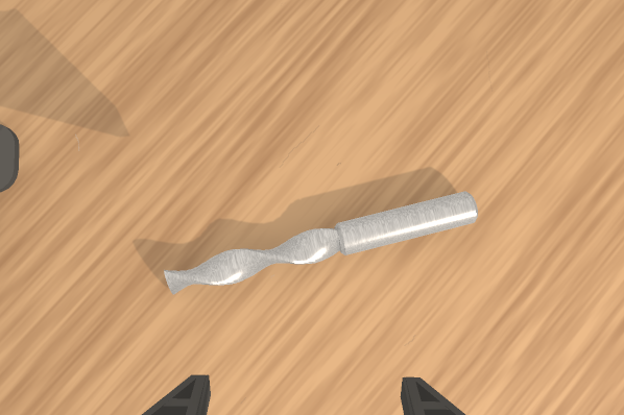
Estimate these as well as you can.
The side of the gripper that the drill bit seen at (334, 241) is on is the right.
The lateral move that lines the hand up with pixel (189, 340) is 0.043 m to the left.
Looking through the camera, pixel (189, 340) is about 0.206 m away.
